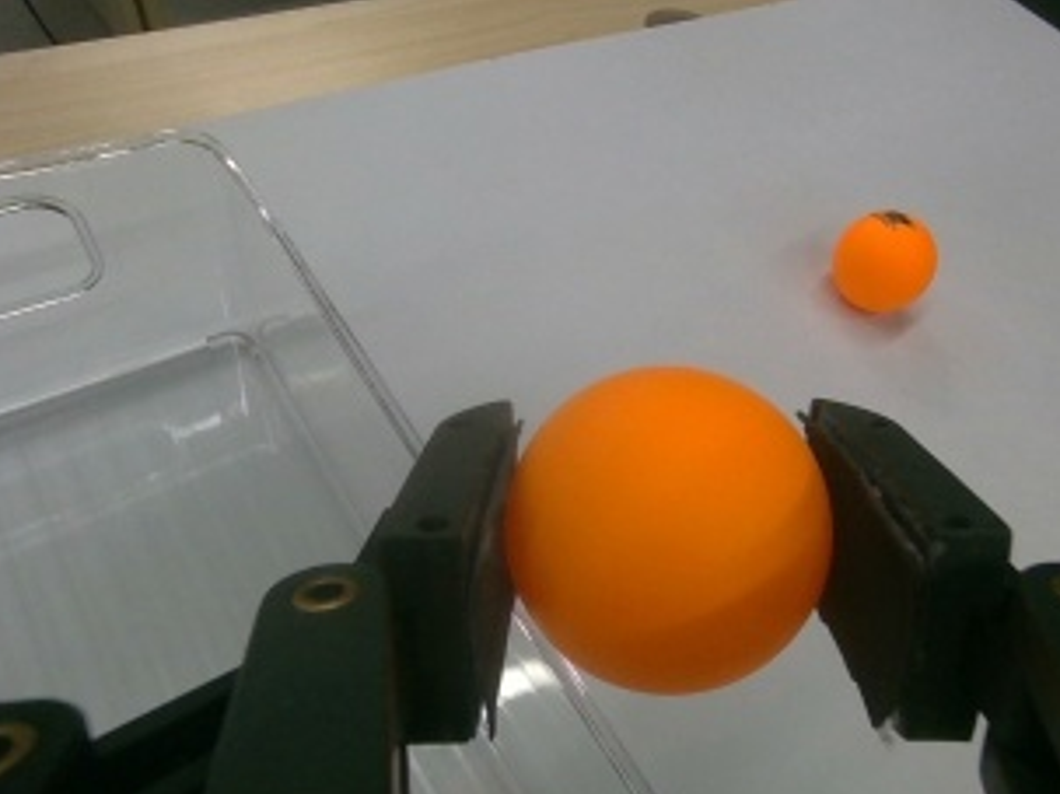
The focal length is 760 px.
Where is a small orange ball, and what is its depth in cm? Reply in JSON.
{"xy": [883, 267], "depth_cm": 29.2}
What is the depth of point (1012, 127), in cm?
43.2
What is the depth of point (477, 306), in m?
0.279
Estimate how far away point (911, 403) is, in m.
0.293
